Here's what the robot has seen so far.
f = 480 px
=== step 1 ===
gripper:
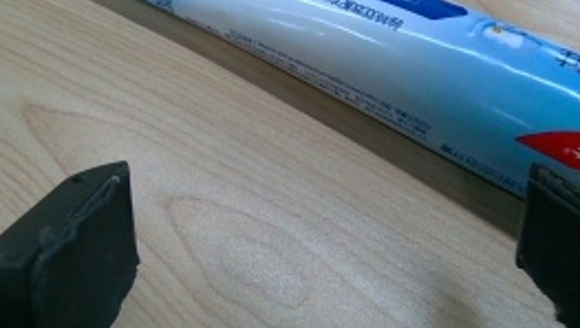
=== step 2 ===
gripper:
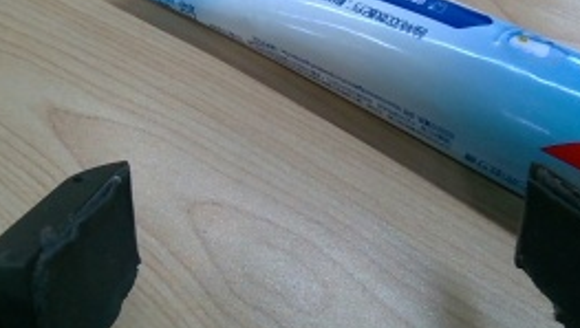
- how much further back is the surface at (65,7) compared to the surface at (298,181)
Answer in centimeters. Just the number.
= 3.7
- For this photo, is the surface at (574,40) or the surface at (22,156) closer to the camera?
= surface at (22,156)
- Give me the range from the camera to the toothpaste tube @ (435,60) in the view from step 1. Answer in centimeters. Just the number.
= 11.9
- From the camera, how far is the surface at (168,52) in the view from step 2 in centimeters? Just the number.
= 16.1
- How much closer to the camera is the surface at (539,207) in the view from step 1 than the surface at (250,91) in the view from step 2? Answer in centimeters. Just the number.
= 6.7
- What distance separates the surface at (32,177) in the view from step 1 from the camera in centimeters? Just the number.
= 13.3
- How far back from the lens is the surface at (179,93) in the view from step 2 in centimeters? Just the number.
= 15.2
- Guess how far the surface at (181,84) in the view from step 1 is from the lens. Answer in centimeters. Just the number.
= 15.1
